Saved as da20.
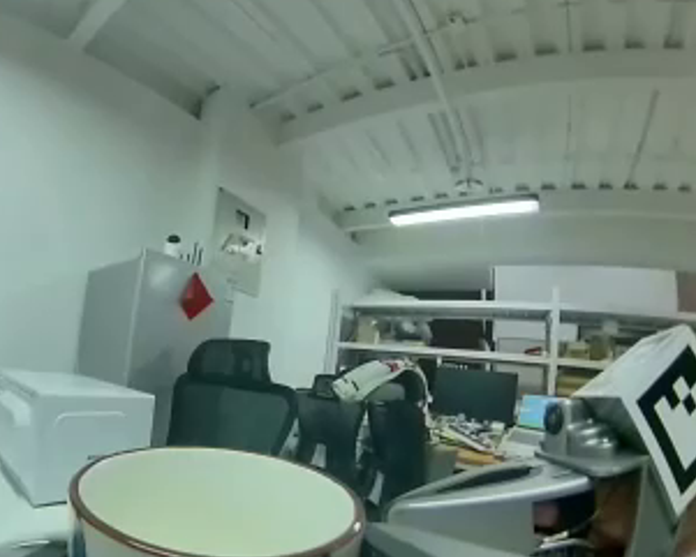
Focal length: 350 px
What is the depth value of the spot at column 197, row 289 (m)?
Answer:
1.36
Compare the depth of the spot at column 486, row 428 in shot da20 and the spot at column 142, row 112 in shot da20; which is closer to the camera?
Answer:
spot at column 142, row 112 in shot da20
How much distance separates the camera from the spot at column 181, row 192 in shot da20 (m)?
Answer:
1.99
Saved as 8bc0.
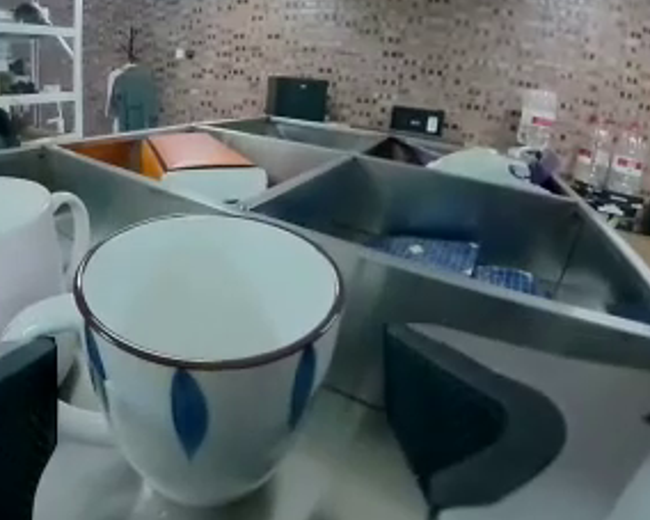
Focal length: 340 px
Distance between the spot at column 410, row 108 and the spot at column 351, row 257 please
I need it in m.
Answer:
2.67
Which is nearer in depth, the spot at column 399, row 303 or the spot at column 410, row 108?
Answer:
spot at column 399, row 303
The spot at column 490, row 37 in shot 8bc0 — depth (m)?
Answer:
2.43
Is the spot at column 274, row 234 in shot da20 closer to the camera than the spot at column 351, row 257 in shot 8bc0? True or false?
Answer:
False.
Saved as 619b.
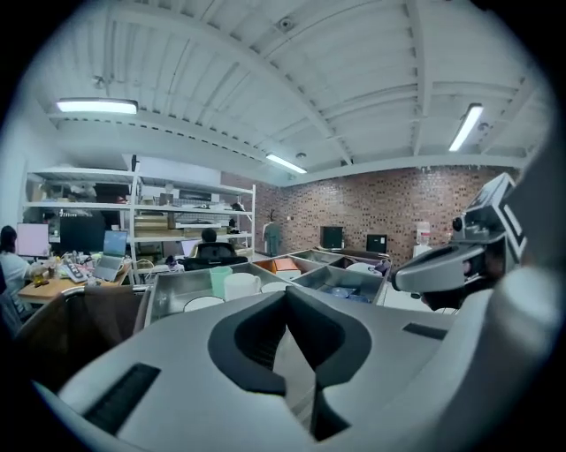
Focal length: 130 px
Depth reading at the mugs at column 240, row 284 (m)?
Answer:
0.29
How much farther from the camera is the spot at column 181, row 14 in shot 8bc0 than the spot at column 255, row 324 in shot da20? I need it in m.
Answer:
0.63
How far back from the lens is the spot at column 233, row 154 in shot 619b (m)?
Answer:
2.77
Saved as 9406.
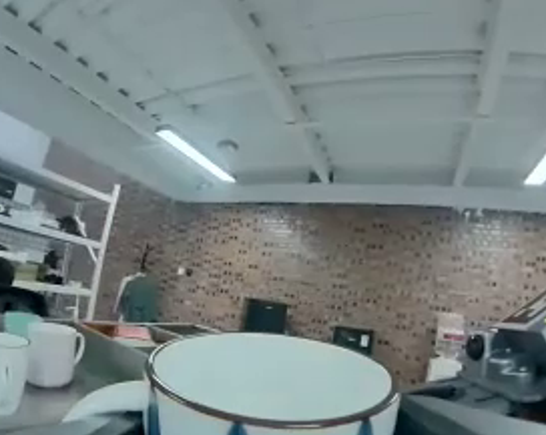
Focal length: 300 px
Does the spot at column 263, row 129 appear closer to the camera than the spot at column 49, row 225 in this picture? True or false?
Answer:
False.
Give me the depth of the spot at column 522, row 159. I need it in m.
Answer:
2.64
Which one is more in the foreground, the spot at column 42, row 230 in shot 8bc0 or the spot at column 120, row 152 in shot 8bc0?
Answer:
spot at column 42, row 230 in shot 8bc0
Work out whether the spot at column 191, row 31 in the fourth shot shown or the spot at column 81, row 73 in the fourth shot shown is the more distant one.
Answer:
spot at column 81, row 73 in the fourth shot shown
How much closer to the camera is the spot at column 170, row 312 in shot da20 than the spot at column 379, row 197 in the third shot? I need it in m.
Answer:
1.36
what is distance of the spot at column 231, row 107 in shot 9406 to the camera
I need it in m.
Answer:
2.84
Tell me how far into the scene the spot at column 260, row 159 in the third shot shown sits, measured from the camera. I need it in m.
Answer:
2.86
